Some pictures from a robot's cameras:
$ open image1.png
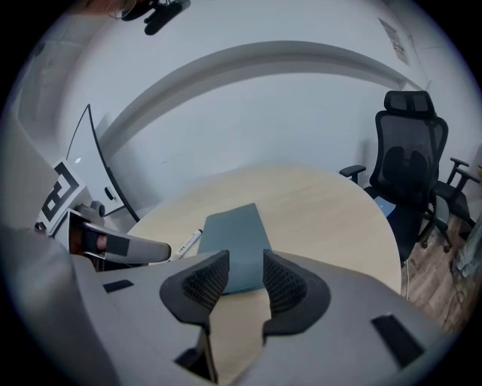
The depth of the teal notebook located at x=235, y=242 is 238mm.
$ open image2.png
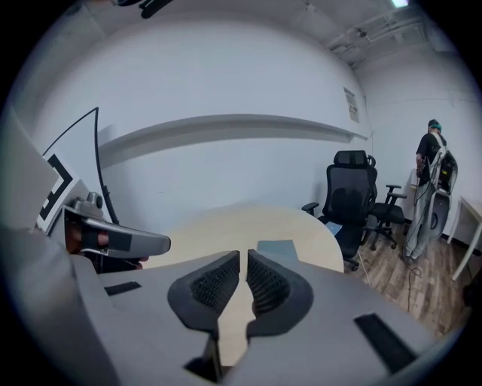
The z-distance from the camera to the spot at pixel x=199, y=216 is 1049mm.
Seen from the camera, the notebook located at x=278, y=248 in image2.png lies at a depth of 489mm.
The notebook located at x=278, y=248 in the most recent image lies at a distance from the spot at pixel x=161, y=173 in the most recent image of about 1203mm.
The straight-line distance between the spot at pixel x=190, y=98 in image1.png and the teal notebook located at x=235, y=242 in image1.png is 1075mm.
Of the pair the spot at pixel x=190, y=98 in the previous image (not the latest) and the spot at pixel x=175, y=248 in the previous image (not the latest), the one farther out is the spot at pixel x=190, y=98 in the previous image (not the latest).
